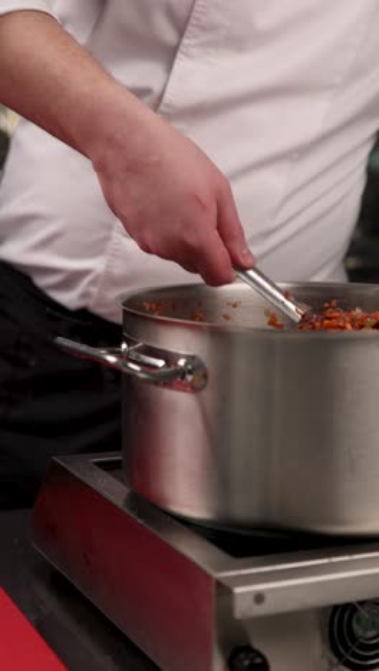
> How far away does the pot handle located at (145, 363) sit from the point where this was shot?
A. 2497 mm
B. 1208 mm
B.
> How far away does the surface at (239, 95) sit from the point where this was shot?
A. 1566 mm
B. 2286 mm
A.
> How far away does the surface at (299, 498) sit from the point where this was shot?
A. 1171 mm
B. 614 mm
A.
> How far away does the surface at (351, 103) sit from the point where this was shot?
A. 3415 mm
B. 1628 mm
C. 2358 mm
B.
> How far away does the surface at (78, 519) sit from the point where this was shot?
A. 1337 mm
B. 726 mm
A.
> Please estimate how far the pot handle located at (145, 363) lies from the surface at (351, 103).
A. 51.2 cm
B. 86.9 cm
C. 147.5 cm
A.
